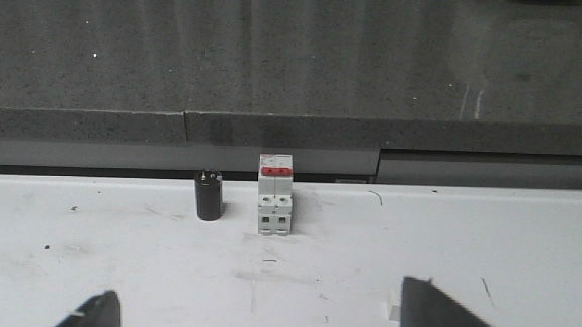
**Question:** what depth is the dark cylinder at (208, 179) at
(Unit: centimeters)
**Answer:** I'd estimate 53.4 cm.

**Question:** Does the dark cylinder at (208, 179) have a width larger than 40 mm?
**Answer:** No

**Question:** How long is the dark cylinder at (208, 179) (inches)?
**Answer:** That's around 2.3 in.

